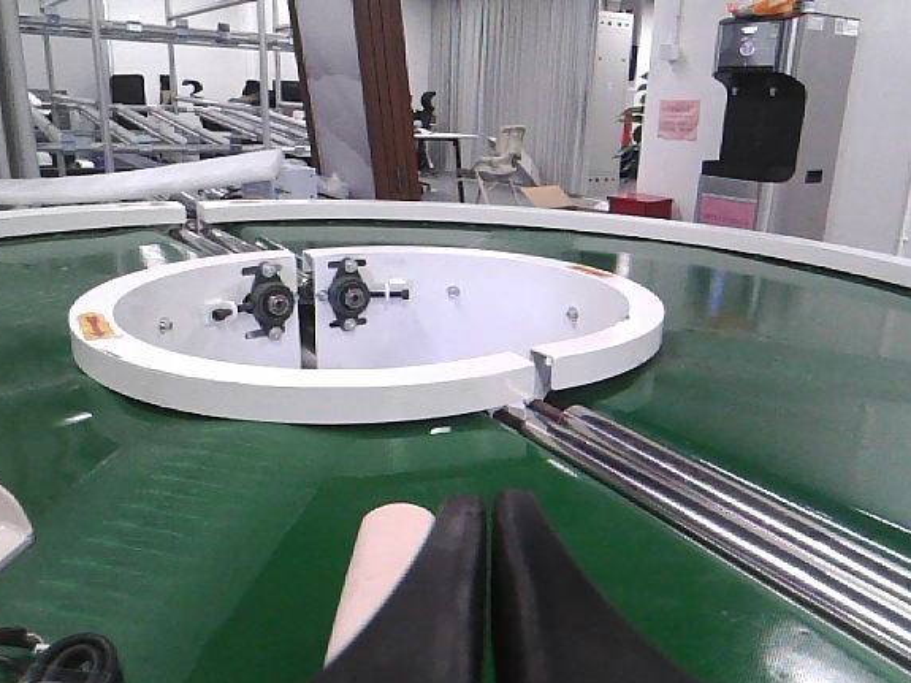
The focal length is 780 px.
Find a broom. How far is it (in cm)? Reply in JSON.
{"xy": [382, 574], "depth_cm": 34.3}
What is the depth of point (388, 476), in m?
0.558
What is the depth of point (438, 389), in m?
0.637
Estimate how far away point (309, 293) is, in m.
1.113
